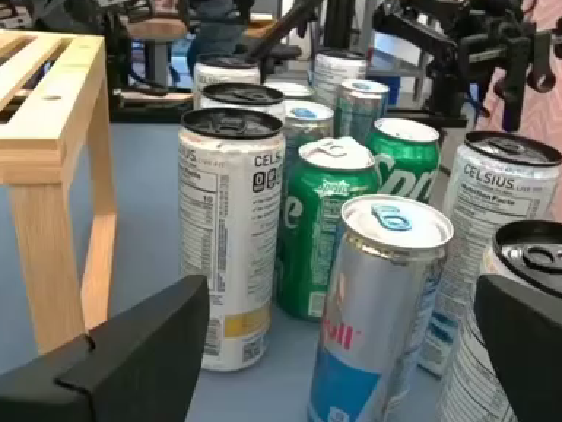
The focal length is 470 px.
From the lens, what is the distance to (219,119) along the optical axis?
269mm

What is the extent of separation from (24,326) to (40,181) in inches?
7.15

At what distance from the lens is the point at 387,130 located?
39.1 centimetres

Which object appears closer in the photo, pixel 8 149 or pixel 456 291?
pixel 8 149

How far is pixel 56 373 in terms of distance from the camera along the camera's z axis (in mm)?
63

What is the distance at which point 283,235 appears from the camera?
1.134 feet

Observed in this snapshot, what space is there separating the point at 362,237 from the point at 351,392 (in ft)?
0.293

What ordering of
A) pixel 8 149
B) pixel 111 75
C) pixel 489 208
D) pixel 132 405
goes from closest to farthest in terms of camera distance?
pixel 132 405
pixel 8 149
pixel 489 208
pixel 111 75

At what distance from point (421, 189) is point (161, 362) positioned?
0.357 metres

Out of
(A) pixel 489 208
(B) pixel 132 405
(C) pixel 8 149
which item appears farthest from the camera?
(A) pixel 489 208

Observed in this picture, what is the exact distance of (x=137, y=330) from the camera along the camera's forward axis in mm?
76

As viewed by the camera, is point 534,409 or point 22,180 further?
point 22,180

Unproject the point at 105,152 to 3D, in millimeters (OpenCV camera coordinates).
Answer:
(-159, -53, 435)

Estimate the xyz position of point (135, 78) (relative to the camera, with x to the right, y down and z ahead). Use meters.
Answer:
(-0.247, -0.226, 0.812)

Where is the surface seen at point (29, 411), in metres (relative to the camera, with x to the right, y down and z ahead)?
(-0.025, 0.020, 0.048)

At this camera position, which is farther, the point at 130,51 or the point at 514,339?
the point at 130,51

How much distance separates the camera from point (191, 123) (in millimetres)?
262

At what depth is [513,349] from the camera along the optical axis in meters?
0.089

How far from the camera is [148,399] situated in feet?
0.247

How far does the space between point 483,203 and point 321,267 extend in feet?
0.399

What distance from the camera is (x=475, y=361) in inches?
7.24

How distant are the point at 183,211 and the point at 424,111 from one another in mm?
731

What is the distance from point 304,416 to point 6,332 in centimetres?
20.7
